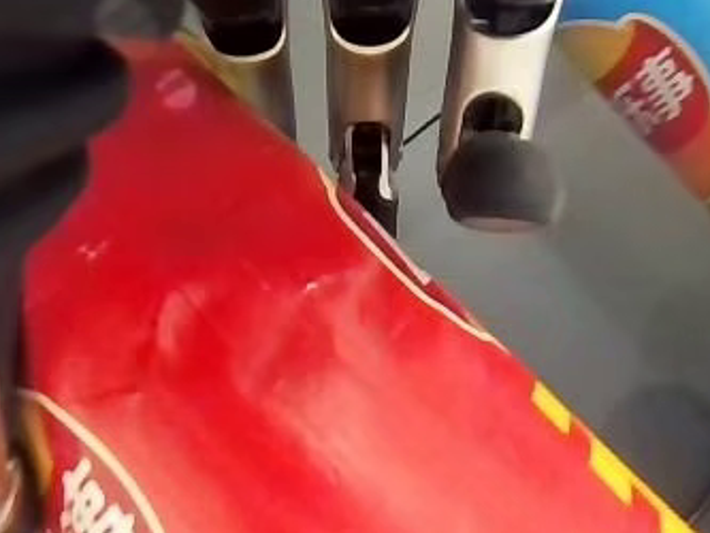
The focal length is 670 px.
Q1. Can you tell how far point (88, 487) is from the camera?
A1. 89 mm

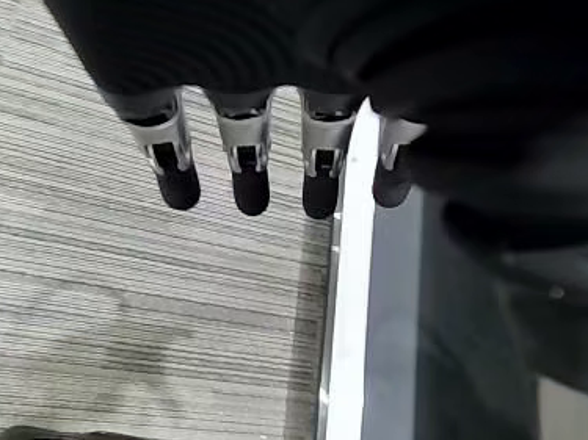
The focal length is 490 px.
Q2. Can you tell how far point (463, 379) is from the camera?
A2. 558 mm

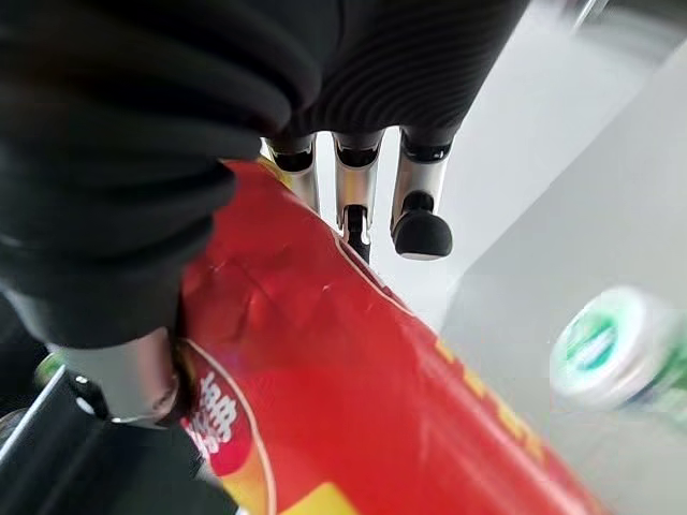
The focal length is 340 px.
Q3. Can you tell how far point (215, 324) is from the camera?
A3. 86 mm

